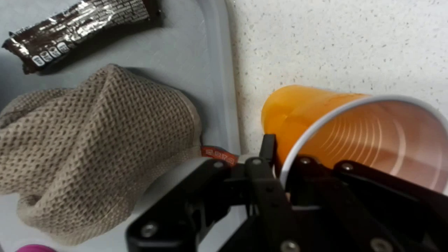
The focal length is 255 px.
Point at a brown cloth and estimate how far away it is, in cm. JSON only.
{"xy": [105, 150], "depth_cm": 17.4}
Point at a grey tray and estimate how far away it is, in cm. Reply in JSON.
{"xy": [185, 52], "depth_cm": 22.5}
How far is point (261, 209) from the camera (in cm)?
8.6
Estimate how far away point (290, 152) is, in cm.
12.8
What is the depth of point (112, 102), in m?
0.18
